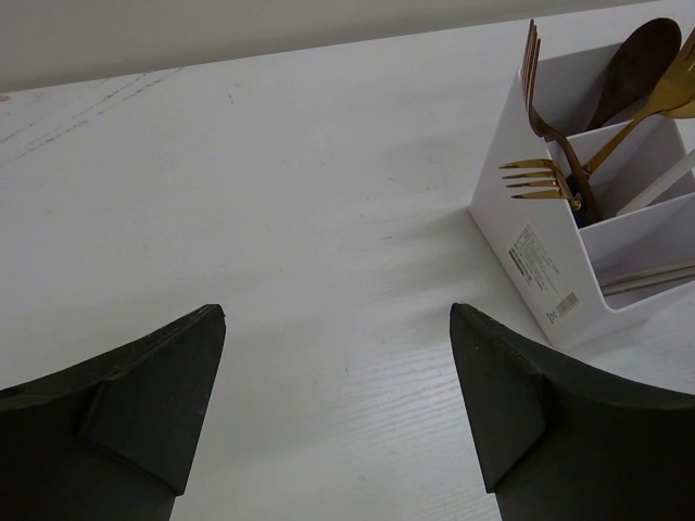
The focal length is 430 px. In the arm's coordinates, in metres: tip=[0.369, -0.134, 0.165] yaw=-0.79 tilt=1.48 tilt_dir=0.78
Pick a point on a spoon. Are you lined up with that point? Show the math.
Spoon: pixel (643, 59)
Where the gripper would land, going straight down: (338, 421)
Gap right in the image ≈ 0.189 m
Gap up in the image ≈ 0.183 m
Image right, in the arm's axes = (cos(yaw), sin(yaw)) = (cos(-0.79), sin(-0.79)) = (0.704, -0.710)
Image up, in the arm's axes = (-sin(yaw), cos(yaw)) = (0.710, 0.704)
Move = gap right · image right + gap up · image up = 0.189 · (0.704, -0.710) + 0.183 · (0.710, 0.704) = (0.263, -0.005) m
Target = tip + move = (0.369, -0.134) + (0.263, -0.005) = (0.632, -0.139) m
Distance to move = √(0.263² + (-0.005)²) = 0.263 m
Lined up (within 0.02 m)? 0.263 ≥ 0.02, so no
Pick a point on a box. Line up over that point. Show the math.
Box: pixel (556, 263)
Where the gripper would land, going straight down: (338, 421)
Gap right in the image ≈ 0.140 m
Gap up in the image ≈ 0.083 m
Image right, in the arm's axes = (cos(yaw), sin(yaw)) = (cos(-0.79), sin(-0.79)) = (0.704, -0.710)
Image up, in the arm's axes = (-sin(yaw), cos(yaw)) = (0.710, 0.704)
Move = gap right · image right + gap up · image up = 0.140 · (0.704, -0.710) + 0.083 · (0.710, 0.704) = (0.157, -0.041) m
Target = tip + move = (0.369, -0.134) + (0.157, -0.041) = (0.526, -0.175) m
Distance to move = √(0.157² + (-0.041)²) = 0.162 m
Lined up before moving (within 0.02 m)? 0.162 ≥ 0.02, so no
